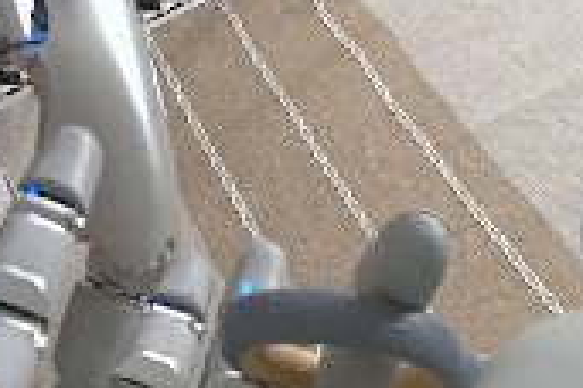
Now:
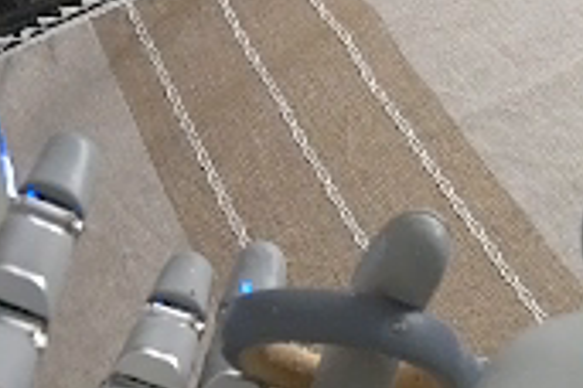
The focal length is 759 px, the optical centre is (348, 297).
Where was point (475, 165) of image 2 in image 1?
[493, 172]
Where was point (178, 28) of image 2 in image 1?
[195, 55]
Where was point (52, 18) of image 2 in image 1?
hidden
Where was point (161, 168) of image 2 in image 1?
[185, 191]
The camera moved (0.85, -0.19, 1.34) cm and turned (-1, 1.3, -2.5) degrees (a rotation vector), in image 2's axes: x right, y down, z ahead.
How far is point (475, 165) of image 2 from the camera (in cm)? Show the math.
Match in image 1: (493, 172)
Lens distortion: small, but non-square pixels can throw off triangulation
Estimated depth ≈ 82.0 cm
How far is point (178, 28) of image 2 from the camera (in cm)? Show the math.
Match in image 1: (195, 55)
Lens distortion: small, but non-square pixels can throw off triangulation
Estimated depth ≈ 96.7 cm
